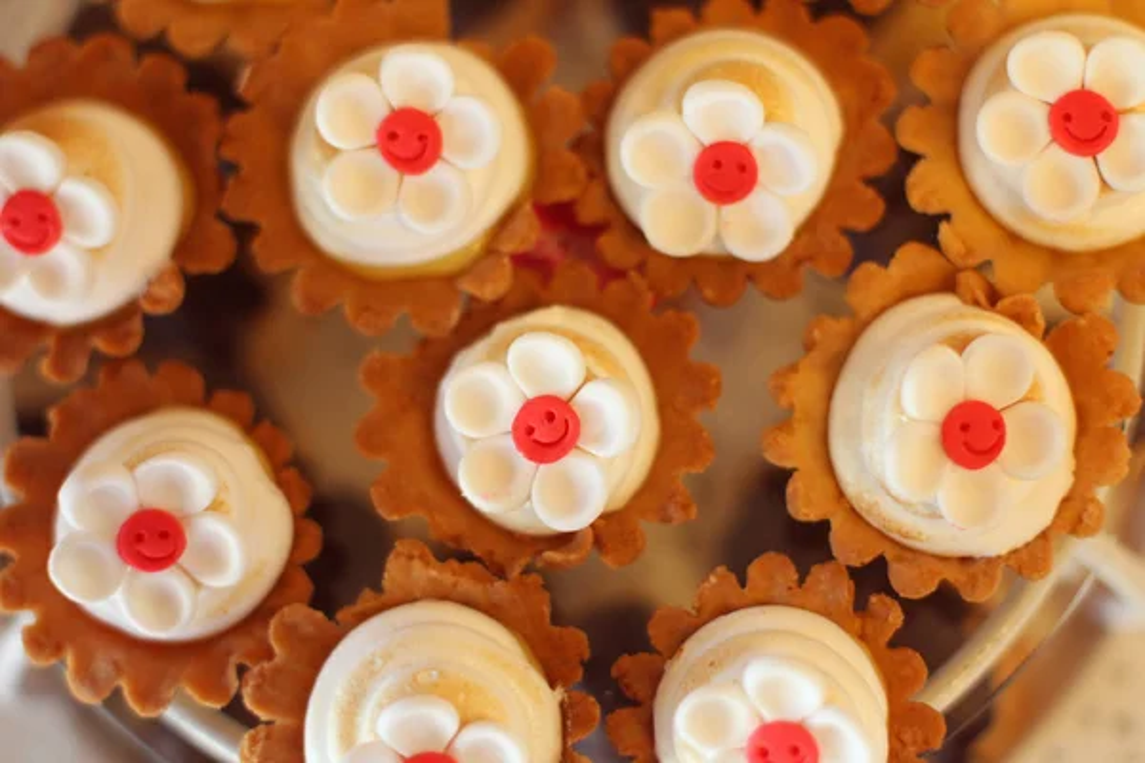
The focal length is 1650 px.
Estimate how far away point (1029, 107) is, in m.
0.297
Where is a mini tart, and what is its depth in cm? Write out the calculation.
Position in the image: (905, 500)
Edges: (775, 397), (1126, 451)
Size in the image = sqrt((1126 - 775)**2 + (451 - 397)**2) = 355 px
True size ~ 6.5 cm
Distance = focal length * true size / size in the image = 1650 * 6.5 / 355 = 30.2 cm
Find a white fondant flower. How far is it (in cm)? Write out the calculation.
Position in the image: (541, 432)
Edges: (493, 361), (592, 521)
Size in the image = sqrt((592 - 493)**2 + (521 - 361)**2) = 188 px
True size ~ 3.3 cm
Distance = focal length * true size / size in the image = 1650 * 3.3 / 188 = 29.0 cm
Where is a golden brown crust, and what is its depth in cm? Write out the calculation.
Position in the image: (825, 371)
Edges: (768, 432), (1134, 412)
Size in the image = sqrt((1134 - 768)**2 + (432 - 412)**2) = 367 px
True size ~ 6.7 cm
Distance = focal length * true size / size in the image = 1650 * 6.7 / 367 = 30.1 cm
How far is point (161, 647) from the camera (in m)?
0.304
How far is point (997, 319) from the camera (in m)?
0.298
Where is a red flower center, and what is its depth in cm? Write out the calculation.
Position in the image: (974, 433)
Edges: (970, 468), (978, 401)
Size in the image = sqrt((978 - 970)**2 + (468 - 401)**2) = 67 px
True size ~ 1.2 cm
Distance = focal length * true size / size in the image = 1650 * 1.2 / 67 = 29.6 cm
